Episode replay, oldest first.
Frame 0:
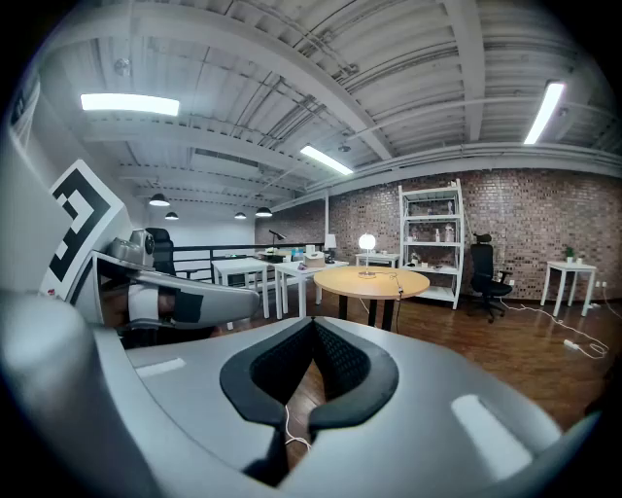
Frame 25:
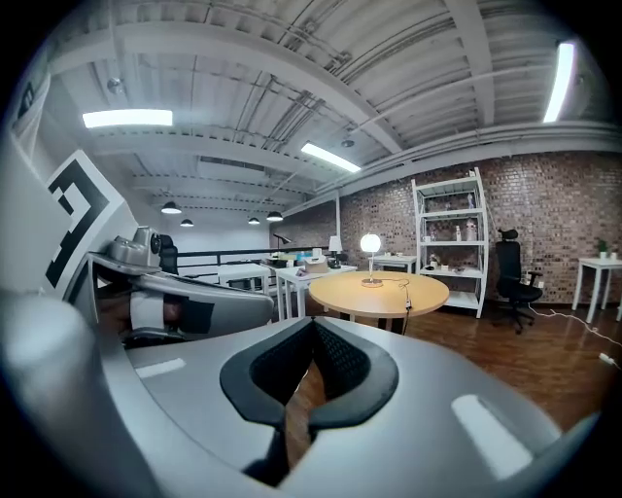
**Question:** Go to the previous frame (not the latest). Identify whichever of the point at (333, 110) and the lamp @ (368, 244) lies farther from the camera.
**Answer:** the point at (333, 110)

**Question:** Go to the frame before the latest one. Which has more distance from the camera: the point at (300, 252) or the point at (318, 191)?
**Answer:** the point at (318, 191)

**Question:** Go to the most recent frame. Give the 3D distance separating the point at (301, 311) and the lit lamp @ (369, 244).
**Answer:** about 2.8 feet

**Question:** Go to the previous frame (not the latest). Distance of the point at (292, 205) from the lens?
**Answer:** about 18.0 feet

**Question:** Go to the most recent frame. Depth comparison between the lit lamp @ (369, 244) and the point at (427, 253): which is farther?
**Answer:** the point at (427, 253)

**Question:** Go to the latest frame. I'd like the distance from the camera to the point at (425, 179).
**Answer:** about 7.2 feet

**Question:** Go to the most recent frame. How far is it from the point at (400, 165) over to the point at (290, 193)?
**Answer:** about 11.7 feet

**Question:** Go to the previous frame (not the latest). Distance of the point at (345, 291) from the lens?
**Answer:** about 2.9 feet

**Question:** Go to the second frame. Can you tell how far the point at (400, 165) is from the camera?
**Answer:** about 8.4 feet

